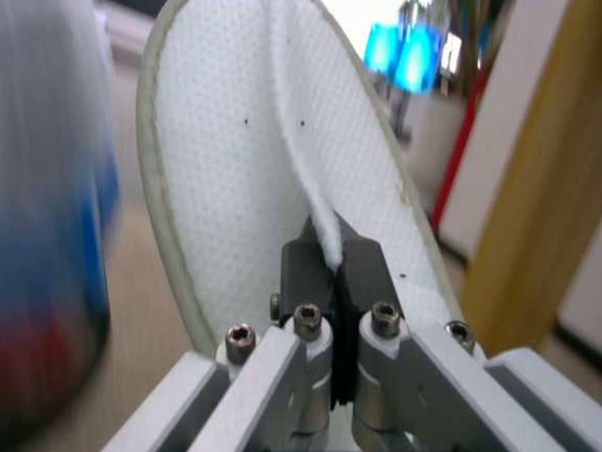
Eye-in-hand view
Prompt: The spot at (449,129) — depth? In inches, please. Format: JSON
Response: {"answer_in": 63.4}

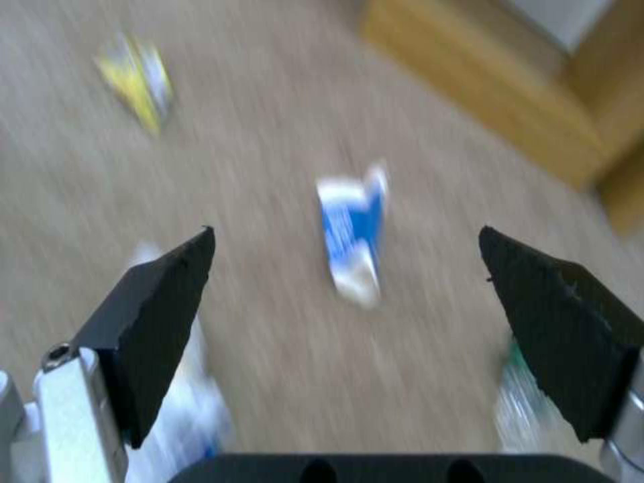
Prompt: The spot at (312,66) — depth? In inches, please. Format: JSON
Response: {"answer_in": 20.4}

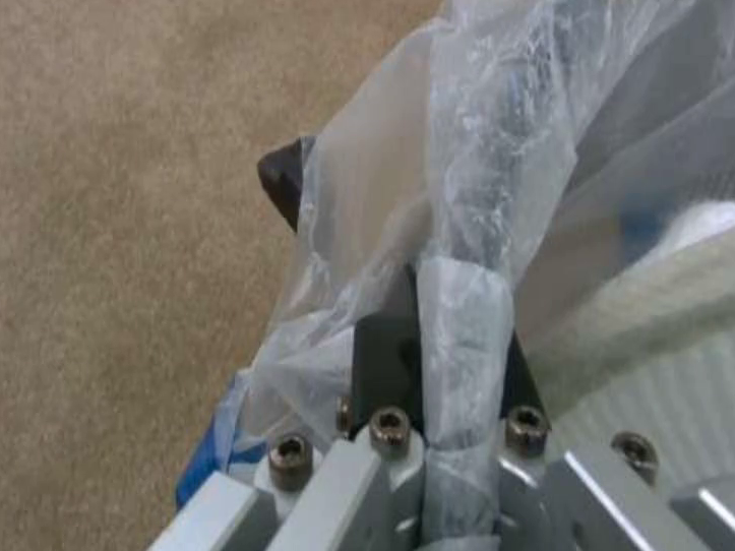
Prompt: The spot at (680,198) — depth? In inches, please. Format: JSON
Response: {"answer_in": 6.6}

